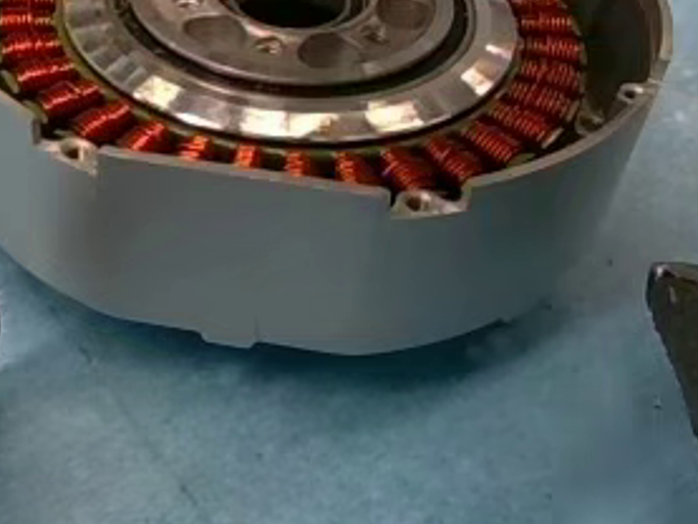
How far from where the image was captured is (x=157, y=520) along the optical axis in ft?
0.34

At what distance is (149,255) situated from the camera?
0.333 ft

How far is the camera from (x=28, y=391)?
11.3 cm

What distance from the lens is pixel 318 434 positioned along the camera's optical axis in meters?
0.12

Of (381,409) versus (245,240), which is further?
(381,409)

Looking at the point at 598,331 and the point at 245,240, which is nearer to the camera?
the point at 245,240

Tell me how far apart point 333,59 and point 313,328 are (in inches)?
1.31

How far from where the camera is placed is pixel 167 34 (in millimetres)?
116

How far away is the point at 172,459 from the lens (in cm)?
11.0

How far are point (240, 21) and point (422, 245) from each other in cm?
3.9

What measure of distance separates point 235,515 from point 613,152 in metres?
0.06

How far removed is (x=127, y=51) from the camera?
0.376 feet

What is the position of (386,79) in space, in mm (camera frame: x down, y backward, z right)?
(-22, -118, 4)

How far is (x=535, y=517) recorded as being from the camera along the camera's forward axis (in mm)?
113

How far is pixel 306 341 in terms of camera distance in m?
0.11

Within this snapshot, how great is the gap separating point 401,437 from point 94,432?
0.116ft

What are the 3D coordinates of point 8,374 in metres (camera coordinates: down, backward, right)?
(0.013, -0.114, -0.040)

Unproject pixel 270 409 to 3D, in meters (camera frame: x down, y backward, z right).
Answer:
(0.017, -0.117, -0.009)

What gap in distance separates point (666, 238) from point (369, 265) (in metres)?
0.07

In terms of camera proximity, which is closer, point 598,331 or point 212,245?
point 212,245

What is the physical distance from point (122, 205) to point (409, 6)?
51 mm
